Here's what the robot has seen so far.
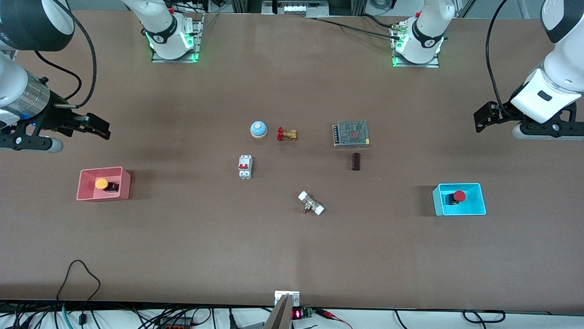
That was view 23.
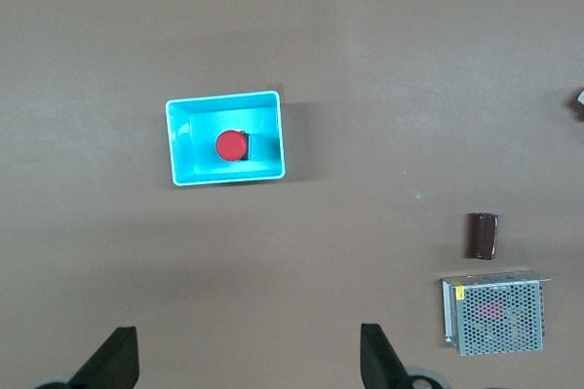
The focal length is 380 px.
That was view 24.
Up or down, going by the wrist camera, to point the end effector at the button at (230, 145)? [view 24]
up
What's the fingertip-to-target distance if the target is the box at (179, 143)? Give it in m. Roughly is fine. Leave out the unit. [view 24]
0.38
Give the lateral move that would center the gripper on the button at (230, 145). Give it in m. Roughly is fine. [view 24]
0.04 left
